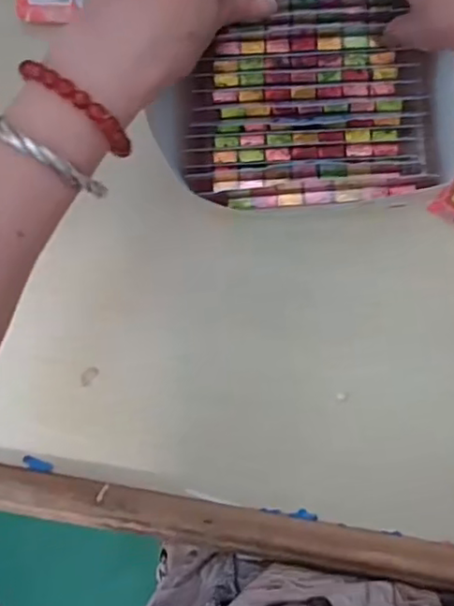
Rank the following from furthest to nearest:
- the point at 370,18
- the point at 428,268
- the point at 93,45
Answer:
1. the point at 428,268
2. the point at 370,18
3. the point at 93,45

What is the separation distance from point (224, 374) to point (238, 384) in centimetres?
1.2

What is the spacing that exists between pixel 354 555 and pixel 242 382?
13.1cm

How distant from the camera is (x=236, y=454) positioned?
43.5 cm

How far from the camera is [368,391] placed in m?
0.430

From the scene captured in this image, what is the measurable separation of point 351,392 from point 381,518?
0.283ft

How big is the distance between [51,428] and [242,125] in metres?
0.240

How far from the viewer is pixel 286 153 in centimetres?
38.0

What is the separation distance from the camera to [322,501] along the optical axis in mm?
434

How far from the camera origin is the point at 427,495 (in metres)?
0.430

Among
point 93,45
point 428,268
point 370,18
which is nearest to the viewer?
point 93,45

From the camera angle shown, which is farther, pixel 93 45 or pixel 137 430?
pixel 137 430

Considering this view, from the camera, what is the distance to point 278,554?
0.414 m

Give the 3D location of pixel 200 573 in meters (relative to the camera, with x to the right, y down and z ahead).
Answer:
(-0.017, 0.189, 0.459)

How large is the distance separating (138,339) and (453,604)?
0.874ft

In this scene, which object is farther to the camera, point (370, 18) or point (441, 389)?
point (441, 389)

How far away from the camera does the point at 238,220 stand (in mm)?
427

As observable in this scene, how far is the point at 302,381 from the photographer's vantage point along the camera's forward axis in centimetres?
43.6

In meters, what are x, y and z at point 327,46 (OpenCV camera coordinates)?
(0.066, -0.169, 0.377)

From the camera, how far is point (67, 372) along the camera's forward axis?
0.430 m

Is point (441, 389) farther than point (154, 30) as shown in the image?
Yes

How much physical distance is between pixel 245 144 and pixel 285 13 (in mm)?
91

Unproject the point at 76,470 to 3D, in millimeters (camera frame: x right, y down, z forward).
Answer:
(-101, 111, 432)
